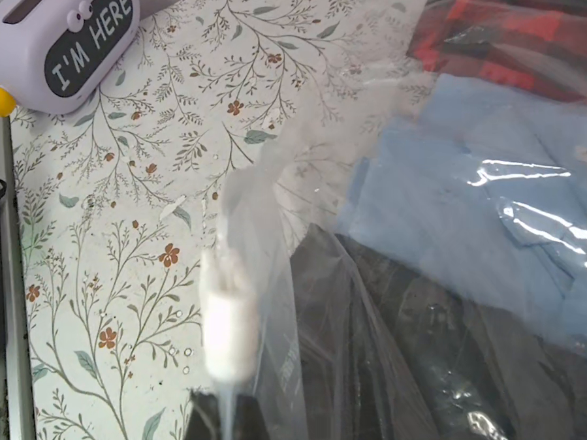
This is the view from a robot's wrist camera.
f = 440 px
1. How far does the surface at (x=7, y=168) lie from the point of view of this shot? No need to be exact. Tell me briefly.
454 mm or so.
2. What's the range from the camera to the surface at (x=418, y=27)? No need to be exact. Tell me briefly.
458 mm.
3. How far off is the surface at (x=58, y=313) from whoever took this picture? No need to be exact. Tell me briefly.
The surface at (x=58, y=313) sits about 357 mm away.
